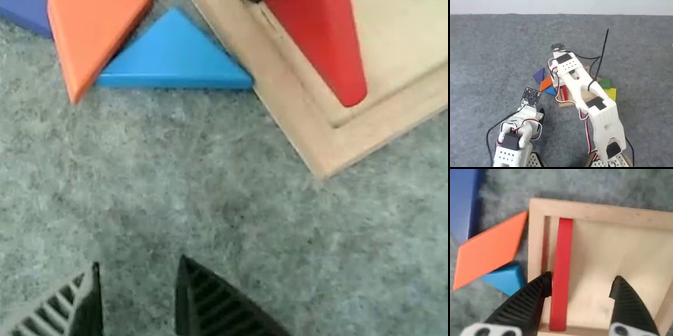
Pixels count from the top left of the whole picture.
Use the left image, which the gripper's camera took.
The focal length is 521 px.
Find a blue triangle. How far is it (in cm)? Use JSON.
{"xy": [171, 58], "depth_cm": 15.5}
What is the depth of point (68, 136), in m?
0.161
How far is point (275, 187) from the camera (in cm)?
15.4
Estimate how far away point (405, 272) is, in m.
0.147
